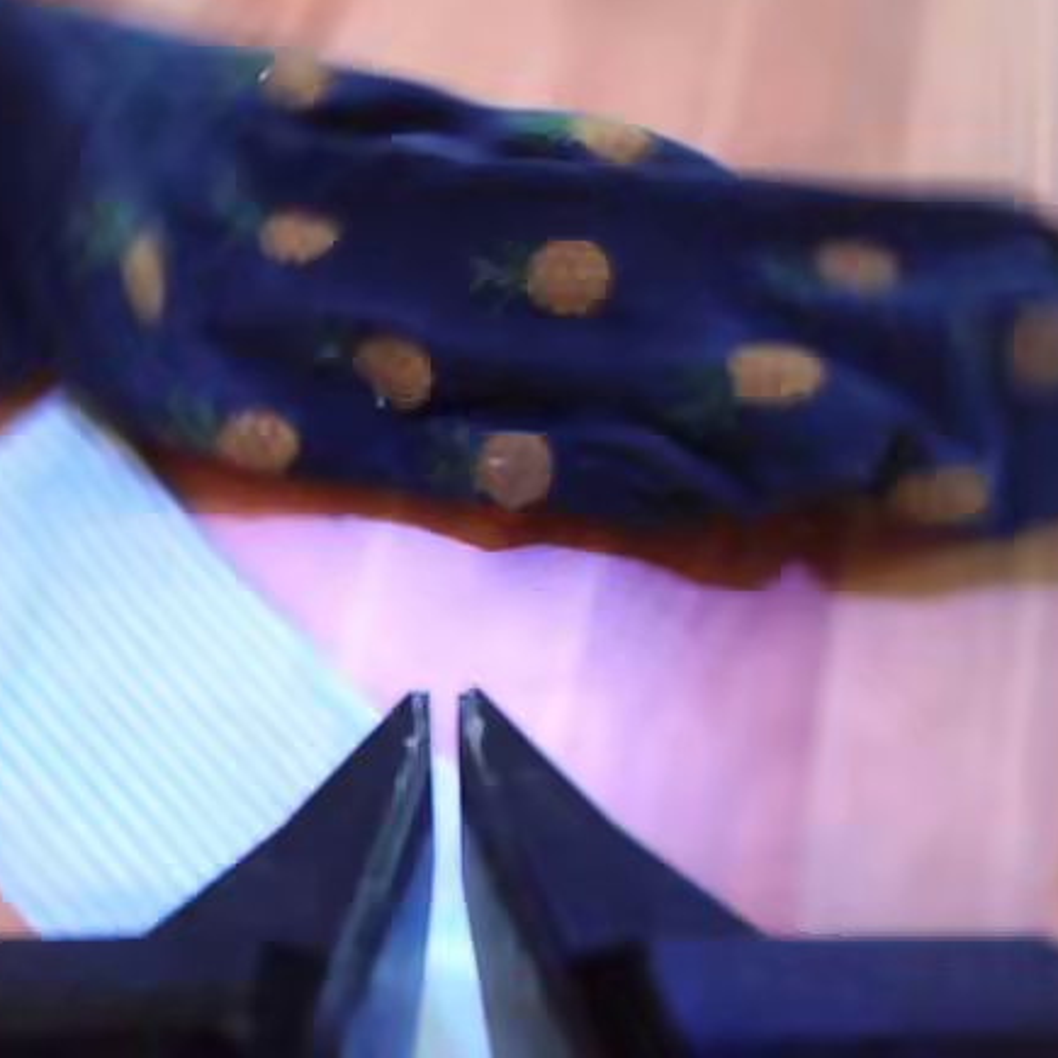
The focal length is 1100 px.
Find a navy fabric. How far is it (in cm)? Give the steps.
Position in the image: (297, 266)
Endpoints: (404, 487), (488, 107)
Apparent span = √((488 - 404)² + (487 - 107)²) = 389 px
Real span ≈ 8.3 cm
Depth = focal length × real span / apparent span = 1100 × 8.3 / 389 = 23.5 cm
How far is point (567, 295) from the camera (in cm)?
20.9
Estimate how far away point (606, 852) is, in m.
0.091
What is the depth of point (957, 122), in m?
0.271
